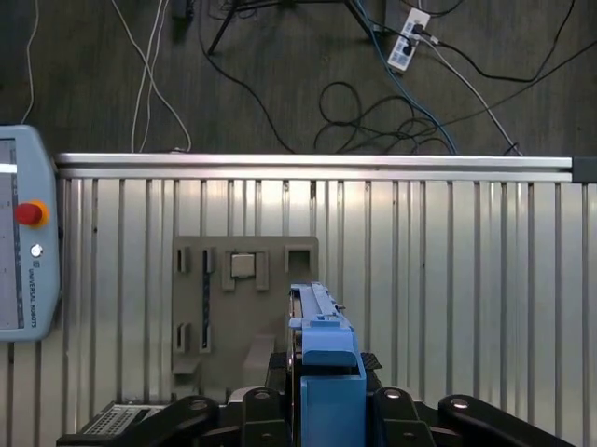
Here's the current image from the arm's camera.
**Question:** Please give distance of the surface at (246, 88) from the surface at (513, 264).
**Answer:** 1146 millimetres.

**Question:** Is the slatted table at (466, 280) more remote from the camera than the surface at (448, 115)? (Y/N)
**Answer:** N.

**Question:** Tell me how far into the scene the grey fixture tray at (191, 308) sits, measured from the camera.
**Answer:** 527 millimetres.

**Question:** Say whether the surface at (288, 389) sits closer to the lens than the surface at (98, 409) does. (Y/N)
**Answer:** Y.

**Question:** Distance of the surface at (513, 264) from camera < 220 millimetres? (Y/N)
**Answer:** N.

